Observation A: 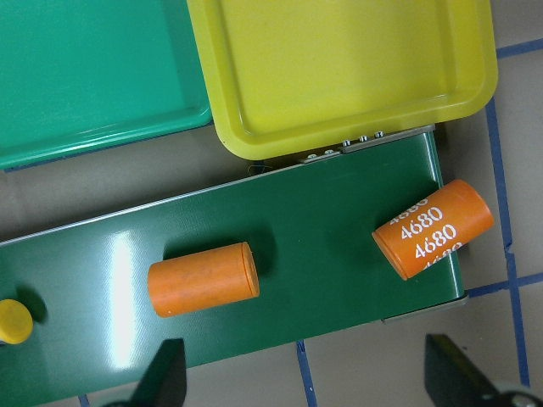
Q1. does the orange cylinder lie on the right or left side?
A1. right

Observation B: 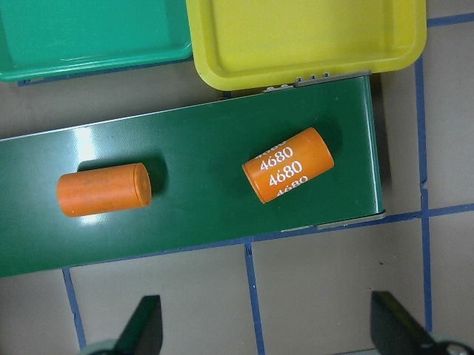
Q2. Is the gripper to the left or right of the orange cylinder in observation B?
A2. right

